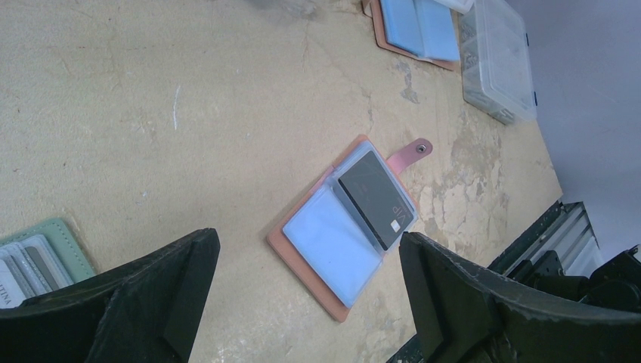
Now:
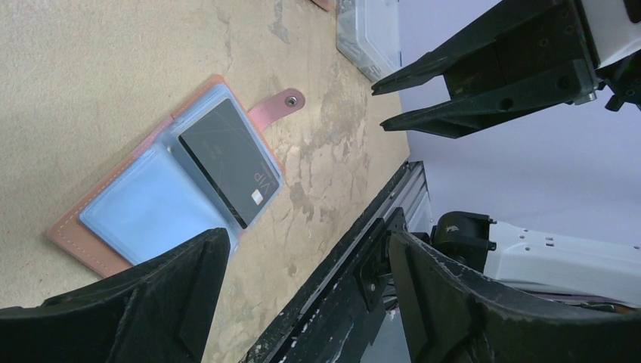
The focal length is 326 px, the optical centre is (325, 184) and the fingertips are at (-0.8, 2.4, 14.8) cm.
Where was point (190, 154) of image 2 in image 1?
[345, 191]
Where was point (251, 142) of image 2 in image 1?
[389, 182]
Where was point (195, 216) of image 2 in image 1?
[349, 236]
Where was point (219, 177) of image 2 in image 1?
[366, 208]
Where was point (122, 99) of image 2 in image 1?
[304, 157]
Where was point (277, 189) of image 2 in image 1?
[412, 221]
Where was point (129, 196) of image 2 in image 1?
[309, 218]
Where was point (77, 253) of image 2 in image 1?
[280, 253]
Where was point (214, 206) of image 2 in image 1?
[362, 230]
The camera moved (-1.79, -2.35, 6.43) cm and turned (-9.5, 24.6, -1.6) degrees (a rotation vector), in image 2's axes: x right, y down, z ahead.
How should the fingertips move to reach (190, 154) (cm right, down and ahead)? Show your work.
In image 1: (345, 191)
Lens distortion: small
Corrected for the turn = (345, 191) rotated by (9.5, -24.6, 1.6) degrees = (199, 133)
Disparity in y = 133 − 154 = -21 px
Pixels from centre = 133 − 184 = -51 px
Depth = (focal length × move down − pixels from centre × move ahead) / disparity = (326 × (-2.35) − (-51) × 6.43) / (-21) = (-766.1 − (-327.93)) / (-21) = -438.17 / (-21) = 20.9 cm
Right of the camera = (x − centre x) × depth / focal length = (190 − 325) × 20.9 / 326 = -8.7 cm
Down from the camera = (y − centre y) × depth / focal length = (154 − 184) × 20.9 / 326 = -1.9 cm
Offset = (right, down, depth) − fingertips = (-8.7, -1.9, 20.9) − (-0.8, 2.4, 14.8) = (-7.9, -4.3, 6.1) cm
Between the fingers? no
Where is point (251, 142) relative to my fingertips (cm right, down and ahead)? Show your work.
In image 1: (389, 182)
Lens distortion: small
Corrected for the turn = (389, 182) rotated by (9.5, -24.6, 1.6) degrees = (247, 126)
Disparity in y = 126 − 142 = -16 px
Pixels from centre = 126 − 184 = -58 px
Depth = (focal length × move down − pixels from centre × move ahead) / disparity = (326 × (-2.35) − (-58) × 6.43) / (-16) = (-766.1 − (-372.94)) / (-16) = -393.16 / (-16) = 24.6 cm
Right of the camera = (x − centre x) × depth / focal length = (251 − 325) × 24.6 / 326 = -5.6 cm
Down from the camera = (y − centre y) × depth / focal length = (142 − 184) × 24.6 / 326 = -3.2 cm
Offset = (right, down, depth) − fingertips = (-5.6, -3.2, 24.6) − (-0.8, 2.4, 14.8) = (-4.8, -5.6, 9.8) cm
Between the fingers? no
